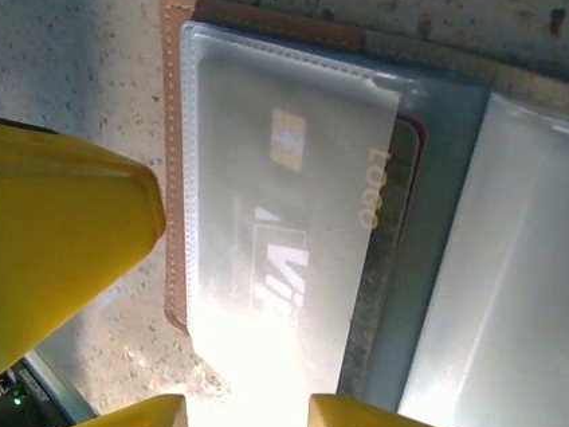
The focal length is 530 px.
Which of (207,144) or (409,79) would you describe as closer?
(409,79)

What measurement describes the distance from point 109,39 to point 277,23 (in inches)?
2.99

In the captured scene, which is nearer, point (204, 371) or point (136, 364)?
point (204, 371)

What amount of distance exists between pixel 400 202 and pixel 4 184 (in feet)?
0.208

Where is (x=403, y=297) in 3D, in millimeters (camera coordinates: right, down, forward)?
(22, 15, 98)

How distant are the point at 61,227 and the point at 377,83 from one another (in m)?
0.057

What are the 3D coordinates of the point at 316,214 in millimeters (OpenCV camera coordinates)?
(6, 0, 102)

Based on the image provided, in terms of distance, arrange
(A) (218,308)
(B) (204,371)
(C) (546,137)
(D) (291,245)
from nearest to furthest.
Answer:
(C) (546,137)
(D) (291,245)
(A) (218,308)
(B) (204,371)

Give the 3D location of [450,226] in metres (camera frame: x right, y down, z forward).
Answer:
(0.028, 0.002, 0.092)

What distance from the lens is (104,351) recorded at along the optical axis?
258 mm

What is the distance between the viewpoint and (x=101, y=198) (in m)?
0.092

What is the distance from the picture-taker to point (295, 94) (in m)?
0.095

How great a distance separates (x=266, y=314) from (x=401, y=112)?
0.060 meters

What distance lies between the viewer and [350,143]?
91 millimetres

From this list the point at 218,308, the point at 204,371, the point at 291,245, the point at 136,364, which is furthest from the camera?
the point at 136,364

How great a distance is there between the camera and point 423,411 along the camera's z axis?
10.9cm

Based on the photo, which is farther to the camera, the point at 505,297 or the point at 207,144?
the point at 207,144

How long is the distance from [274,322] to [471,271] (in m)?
0.049

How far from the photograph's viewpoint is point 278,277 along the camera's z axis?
0.117 m

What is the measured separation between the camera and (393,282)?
97mm

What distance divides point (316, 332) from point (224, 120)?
0.162ft

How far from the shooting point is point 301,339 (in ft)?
0.385

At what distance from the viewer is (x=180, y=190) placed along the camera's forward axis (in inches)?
6.09
